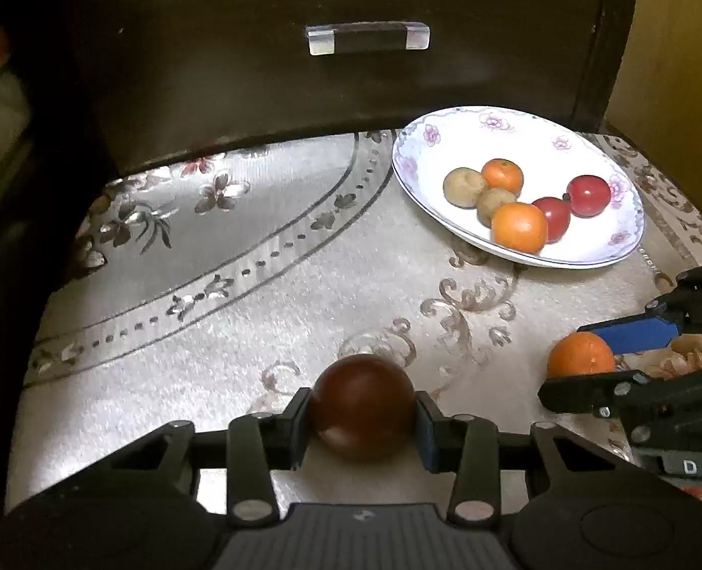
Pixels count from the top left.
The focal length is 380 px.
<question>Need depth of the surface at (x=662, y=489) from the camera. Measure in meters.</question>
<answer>0.048 meters</answer>
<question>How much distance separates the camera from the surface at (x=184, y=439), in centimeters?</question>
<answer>8.2 centimeters</answer>
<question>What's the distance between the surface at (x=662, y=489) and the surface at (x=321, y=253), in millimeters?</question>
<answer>200 millimeters</answer>
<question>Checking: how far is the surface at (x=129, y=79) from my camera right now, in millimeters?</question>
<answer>220 millimeters</answer>
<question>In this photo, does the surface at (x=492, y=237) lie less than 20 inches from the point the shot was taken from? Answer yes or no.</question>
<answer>yes</answer>
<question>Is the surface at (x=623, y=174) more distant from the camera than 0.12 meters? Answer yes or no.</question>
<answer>yes</answer>
